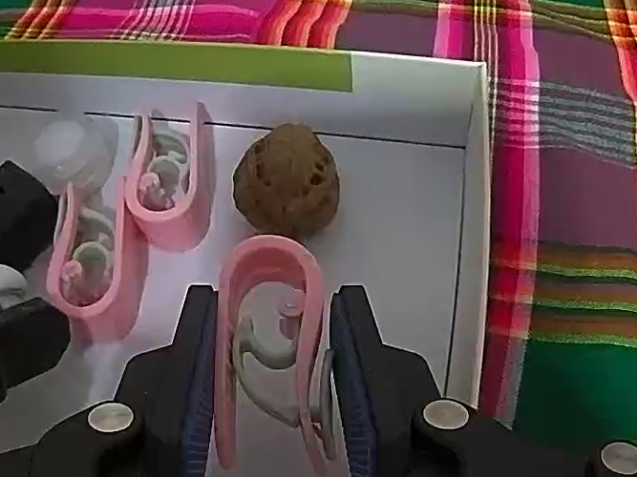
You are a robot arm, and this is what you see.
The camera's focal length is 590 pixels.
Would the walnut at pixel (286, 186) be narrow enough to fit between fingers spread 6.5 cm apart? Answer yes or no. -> Yes.
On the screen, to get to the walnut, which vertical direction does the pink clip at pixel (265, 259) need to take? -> Up.
